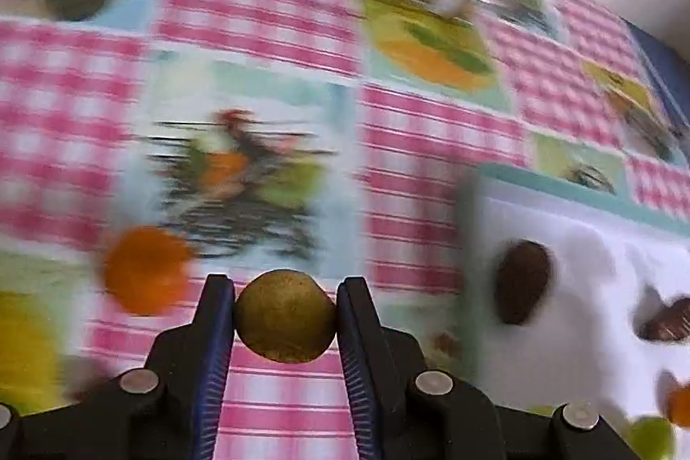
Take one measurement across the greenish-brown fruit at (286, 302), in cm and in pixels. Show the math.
Physical span ≈ 2.3 cm
Endpoints: (286, 269), (286, 363)
Apparent span = 363 - 269 = 94 px
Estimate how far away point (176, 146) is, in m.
0.235
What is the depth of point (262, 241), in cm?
22.3
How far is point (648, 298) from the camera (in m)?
0.267
